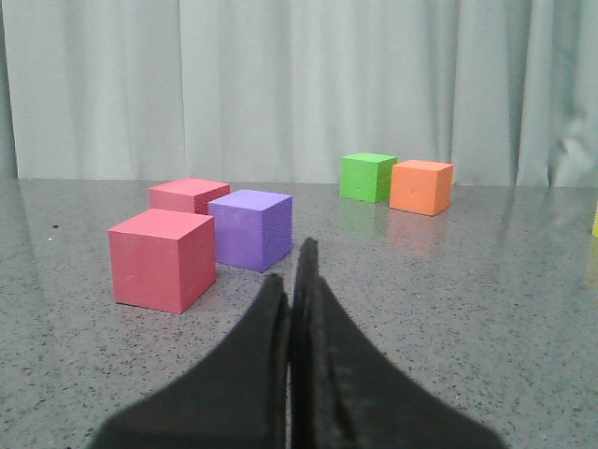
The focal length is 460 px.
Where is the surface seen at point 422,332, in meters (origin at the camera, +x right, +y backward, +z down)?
(0.088, -0.327, 0.091)

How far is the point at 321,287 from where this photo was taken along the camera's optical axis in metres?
0.11

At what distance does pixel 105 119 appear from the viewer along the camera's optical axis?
2.489 feet

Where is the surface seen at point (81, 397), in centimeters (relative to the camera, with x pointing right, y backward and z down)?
(-12.3, -26.0, 10.9)

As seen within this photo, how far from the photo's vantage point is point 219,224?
431 mm

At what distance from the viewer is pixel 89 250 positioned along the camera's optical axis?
475mm

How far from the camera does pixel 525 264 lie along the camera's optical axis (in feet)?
1.47

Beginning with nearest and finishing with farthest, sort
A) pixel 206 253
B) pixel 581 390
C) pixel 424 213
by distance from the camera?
pixel 581 390 → pixel 206 253 → pixel 424 213

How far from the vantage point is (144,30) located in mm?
713

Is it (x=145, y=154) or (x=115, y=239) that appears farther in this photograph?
(x=145, y=154)

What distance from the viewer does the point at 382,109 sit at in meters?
0.74

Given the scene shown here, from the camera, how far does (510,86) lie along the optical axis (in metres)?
0.72

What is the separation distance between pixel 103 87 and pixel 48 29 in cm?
11.7

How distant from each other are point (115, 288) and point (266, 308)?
0.981 ft

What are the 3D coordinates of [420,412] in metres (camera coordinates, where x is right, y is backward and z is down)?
(0.016, -0.063, 0.028)

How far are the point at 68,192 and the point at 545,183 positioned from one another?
76.0 cm

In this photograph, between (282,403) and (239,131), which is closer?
(282,403)

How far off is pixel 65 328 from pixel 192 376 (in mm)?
306

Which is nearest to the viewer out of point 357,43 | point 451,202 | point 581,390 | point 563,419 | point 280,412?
point 280,412

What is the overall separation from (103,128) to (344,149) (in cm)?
40.0

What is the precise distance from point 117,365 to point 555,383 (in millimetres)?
267

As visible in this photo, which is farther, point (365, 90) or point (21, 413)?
point (365, 90)

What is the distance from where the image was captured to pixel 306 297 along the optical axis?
10.9cm
